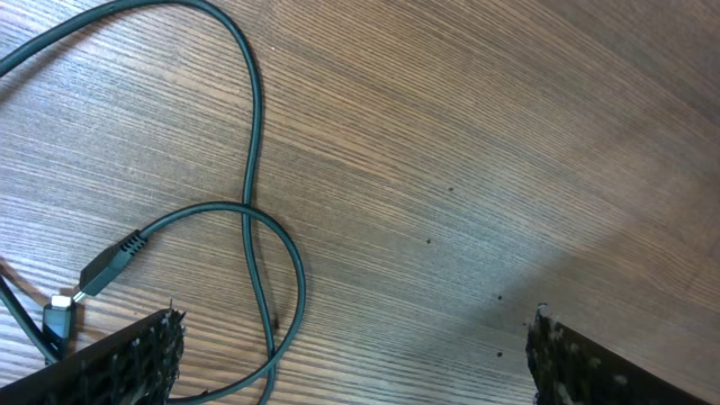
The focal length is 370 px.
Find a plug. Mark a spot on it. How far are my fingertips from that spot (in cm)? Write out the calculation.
Where the fingertips would meet: at (356, 332), depth ≈ 9.5 cm
Plug: at (110, 262), depth ≈ 20.7 cm
Forward = object depth − fingertip depth = 20.7 − 9.5 = 11.2 cm
Right of the fingertips ≈ -14.2 cm
Down from the fingertips ≈ 0.0 cm
Distance = √(forward² + right² + down²) = √(11.2² + (-14.2)² + 0.0²) = 18.1 cm
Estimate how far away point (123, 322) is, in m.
0.233
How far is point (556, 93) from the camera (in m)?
0.272
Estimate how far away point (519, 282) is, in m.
0.301
